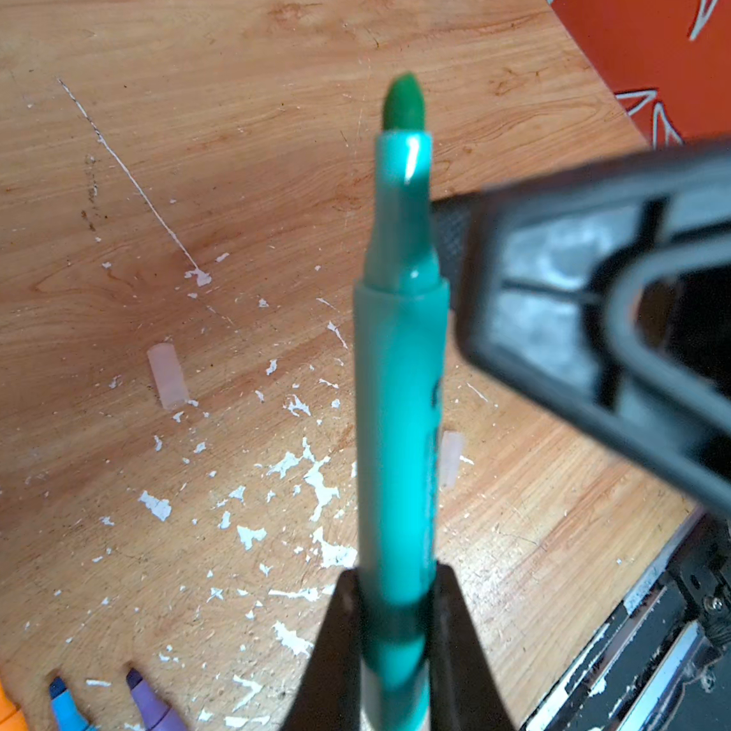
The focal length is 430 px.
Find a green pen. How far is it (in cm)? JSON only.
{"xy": [401, 292], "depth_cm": 6.2}
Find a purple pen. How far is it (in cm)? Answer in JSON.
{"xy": [163, 715], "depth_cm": 21.4}
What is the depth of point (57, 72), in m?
0.316
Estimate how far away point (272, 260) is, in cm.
32.3
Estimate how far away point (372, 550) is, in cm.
7.7
